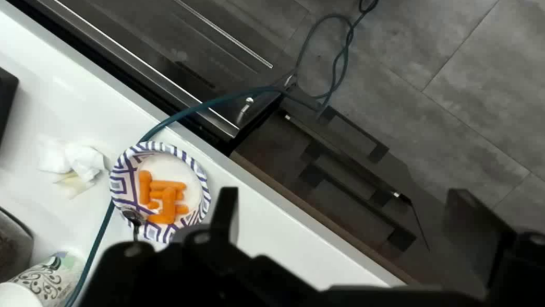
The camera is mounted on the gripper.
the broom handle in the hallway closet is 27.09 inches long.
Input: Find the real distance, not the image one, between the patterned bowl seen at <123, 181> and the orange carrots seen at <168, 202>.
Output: Approximately 7.2 cm.
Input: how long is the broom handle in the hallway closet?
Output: the broom handle is 27.09 inches long.
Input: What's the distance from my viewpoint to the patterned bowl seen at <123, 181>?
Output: Approximately 54.1 cm.
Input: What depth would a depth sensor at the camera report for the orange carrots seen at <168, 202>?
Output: Approximately 53.8 cm.
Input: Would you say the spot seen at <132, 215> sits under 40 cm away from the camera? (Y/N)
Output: N.
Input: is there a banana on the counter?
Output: no, there's no banana on the counter.
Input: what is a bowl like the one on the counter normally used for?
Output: holding and serving food
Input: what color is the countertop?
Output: the countertop is white.
